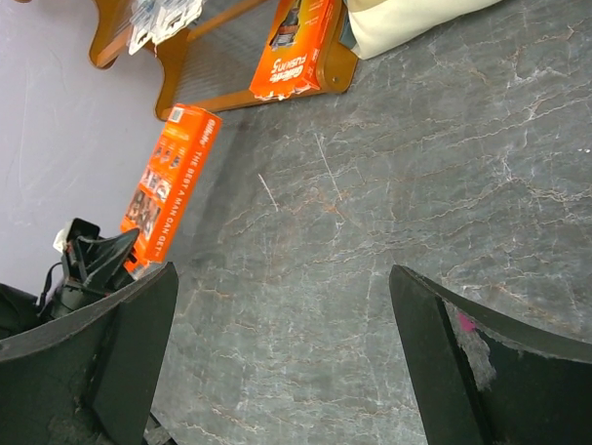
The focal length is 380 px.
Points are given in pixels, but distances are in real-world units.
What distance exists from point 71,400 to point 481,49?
337mm

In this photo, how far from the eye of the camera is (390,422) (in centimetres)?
27.0

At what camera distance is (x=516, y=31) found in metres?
0.280

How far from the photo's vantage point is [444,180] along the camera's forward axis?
290 millimetres

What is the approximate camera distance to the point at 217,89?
603 mm

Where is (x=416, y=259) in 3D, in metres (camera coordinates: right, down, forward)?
(0.091, 0.028, 0.289)

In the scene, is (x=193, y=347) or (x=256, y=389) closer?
(x=256, y=389)

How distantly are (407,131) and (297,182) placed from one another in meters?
0.130

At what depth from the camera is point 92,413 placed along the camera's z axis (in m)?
0.084

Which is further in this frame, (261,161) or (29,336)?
(261,161)

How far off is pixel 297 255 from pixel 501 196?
7.51 inches

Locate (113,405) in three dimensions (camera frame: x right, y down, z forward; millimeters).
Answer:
(-46, 46, 95)

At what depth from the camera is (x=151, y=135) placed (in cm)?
75.6

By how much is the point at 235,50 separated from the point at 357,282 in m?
0.443

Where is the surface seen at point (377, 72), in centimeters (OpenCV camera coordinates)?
(7.9, -14.5, 36.8)

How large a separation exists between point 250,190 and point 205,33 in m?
0.398

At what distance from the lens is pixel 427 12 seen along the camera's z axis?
29.4cm

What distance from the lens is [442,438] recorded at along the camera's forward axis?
10.3cm

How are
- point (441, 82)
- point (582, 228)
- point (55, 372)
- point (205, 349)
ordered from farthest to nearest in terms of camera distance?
point (205, 349) → point (441, 82) → point (582, 228) → point (55, 372)

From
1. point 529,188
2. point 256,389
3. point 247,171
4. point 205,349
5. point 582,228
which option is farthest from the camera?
point 247,171

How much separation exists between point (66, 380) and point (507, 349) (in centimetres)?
8.7

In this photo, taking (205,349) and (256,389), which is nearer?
(256,389)

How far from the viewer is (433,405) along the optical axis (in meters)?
0.109
